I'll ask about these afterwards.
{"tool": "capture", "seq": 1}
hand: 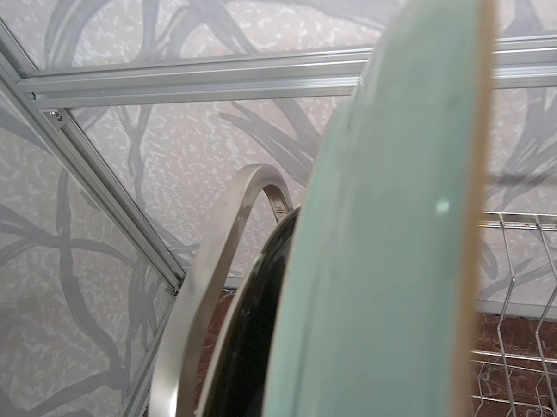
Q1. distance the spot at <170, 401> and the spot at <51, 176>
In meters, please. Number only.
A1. 0.449

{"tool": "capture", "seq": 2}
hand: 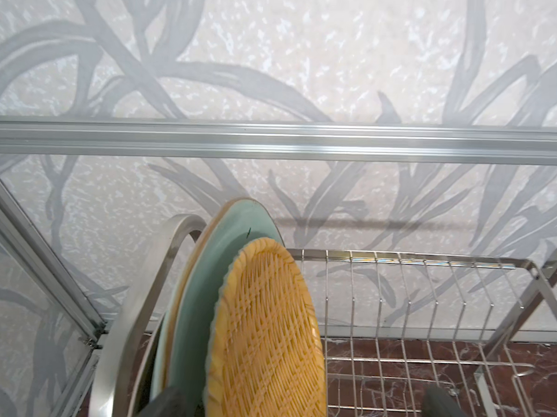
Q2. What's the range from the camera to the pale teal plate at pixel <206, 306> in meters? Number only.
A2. 0.146

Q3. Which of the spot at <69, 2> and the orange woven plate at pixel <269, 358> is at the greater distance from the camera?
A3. spot at <69, 2>

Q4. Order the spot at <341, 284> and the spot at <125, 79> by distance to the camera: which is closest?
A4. spot at <125, 79>

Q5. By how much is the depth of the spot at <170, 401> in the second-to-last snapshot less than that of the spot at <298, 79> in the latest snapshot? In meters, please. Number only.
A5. 0.237

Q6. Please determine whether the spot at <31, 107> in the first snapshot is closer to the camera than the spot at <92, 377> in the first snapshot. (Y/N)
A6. Y.

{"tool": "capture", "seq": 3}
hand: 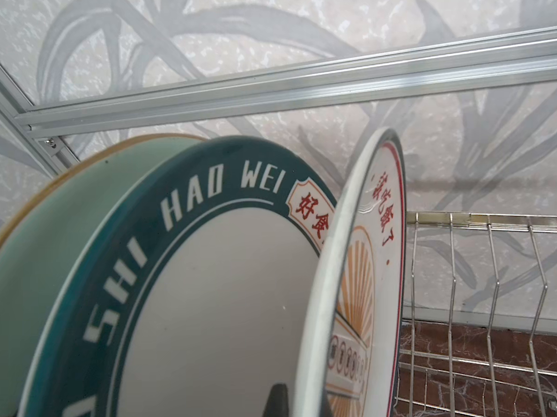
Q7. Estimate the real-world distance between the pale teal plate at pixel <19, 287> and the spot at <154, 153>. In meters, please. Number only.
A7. 0.064

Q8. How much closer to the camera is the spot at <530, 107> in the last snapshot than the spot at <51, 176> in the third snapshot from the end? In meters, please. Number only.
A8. 0.171

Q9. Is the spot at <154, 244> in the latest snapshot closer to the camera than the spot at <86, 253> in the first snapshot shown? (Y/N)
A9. Y.

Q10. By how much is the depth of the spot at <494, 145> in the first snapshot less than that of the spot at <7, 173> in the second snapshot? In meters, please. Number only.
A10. 0.120

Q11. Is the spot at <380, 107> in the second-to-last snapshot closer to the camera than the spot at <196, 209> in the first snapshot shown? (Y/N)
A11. Y.

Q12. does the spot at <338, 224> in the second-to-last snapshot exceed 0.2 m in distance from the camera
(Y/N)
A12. Y.

